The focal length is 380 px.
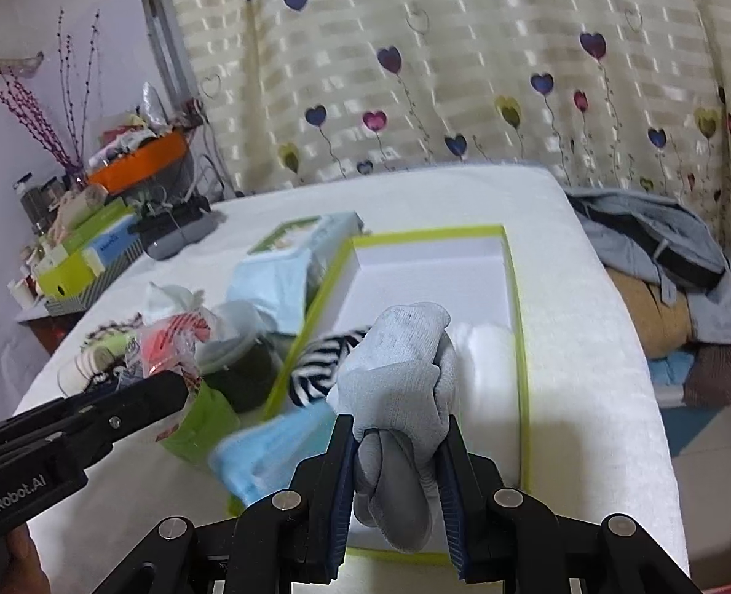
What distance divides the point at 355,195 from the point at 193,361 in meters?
0.461

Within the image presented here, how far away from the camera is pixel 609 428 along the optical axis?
0.179 meters

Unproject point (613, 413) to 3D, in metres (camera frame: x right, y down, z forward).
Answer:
(0.150, 0.068, 0.186)

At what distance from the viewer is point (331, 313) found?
0.321 m

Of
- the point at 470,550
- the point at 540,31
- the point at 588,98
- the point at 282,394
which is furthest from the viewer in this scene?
the point at 588,98

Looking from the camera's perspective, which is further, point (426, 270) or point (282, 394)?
point (426, 270)

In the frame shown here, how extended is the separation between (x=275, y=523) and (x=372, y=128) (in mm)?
799

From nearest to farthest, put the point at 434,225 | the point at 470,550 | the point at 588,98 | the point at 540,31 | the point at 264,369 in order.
the point at 470,550
the point at 264,369
the point at 434,225
the point at 540,31
the point at 588,98

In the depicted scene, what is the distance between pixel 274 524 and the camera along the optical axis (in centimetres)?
6.8

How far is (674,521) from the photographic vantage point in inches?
4.75

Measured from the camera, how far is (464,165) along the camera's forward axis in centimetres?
57.7

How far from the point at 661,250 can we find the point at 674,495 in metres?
0.478

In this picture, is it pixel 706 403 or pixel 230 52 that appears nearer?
pixel 706 403

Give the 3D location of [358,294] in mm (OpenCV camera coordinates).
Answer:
(-6, -2, 353)

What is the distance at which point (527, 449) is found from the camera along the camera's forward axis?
156mm

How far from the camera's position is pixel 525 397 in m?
0.181

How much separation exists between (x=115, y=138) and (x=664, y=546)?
4.049 feet

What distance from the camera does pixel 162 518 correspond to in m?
0.205

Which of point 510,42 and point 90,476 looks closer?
point 90,476

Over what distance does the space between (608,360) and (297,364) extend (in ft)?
0.704

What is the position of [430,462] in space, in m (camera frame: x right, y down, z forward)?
(0.018, 0.048, 0.101)

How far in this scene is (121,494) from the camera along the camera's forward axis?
228 mm

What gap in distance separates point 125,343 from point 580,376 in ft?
1.447
